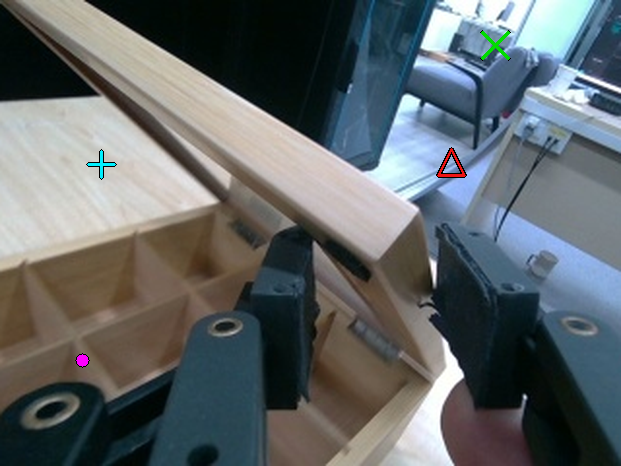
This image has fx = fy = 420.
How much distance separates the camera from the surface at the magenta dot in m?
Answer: about 0.24 m
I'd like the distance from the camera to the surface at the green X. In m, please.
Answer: about 4.67 m
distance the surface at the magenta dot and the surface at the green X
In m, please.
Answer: about 5.44 m
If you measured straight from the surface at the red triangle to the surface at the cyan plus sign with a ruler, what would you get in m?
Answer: about 2.53 m
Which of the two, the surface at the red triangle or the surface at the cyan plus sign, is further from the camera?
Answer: the surface at the red triangle
